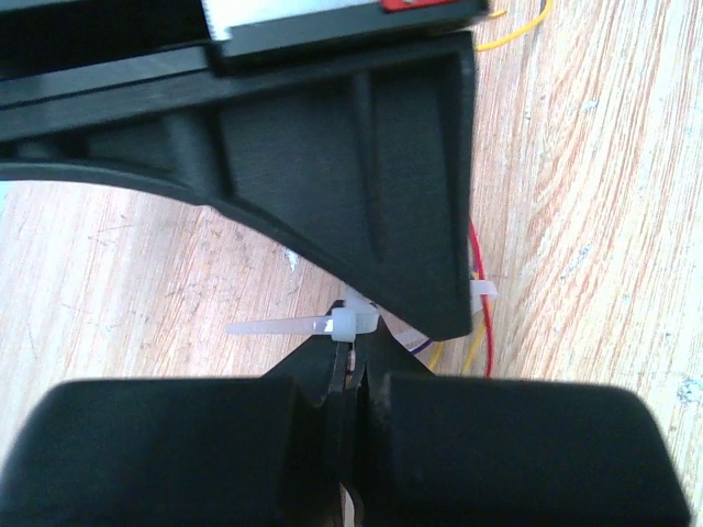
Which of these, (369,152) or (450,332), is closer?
(369,152)

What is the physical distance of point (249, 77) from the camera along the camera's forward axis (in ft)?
0.268

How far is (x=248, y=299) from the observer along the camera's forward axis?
0.234 metres

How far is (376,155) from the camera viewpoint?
101 mm

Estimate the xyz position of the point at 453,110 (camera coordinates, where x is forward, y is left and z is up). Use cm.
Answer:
(9.6, -2.3, 3.5)

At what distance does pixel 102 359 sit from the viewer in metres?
0.305

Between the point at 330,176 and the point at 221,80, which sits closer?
the point at 221,80

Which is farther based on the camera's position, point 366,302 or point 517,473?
point 366,302

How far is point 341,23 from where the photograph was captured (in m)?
0.073

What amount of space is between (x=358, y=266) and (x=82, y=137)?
0.220ft

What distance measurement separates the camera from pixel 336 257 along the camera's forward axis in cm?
11.0

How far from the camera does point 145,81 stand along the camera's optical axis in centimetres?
7.9

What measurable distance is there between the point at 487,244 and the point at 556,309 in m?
0.035

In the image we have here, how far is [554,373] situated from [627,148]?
0.267 feet

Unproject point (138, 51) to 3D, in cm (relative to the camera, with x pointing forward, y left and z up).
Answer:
(8.2, 4.1, 4.1)

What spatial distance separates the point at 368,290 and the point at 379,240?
0.015m

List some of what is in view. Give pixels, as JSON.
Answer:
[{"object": "zip tie", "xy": [354, 324]}]

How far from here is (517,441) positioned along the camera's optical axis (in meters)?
0.031
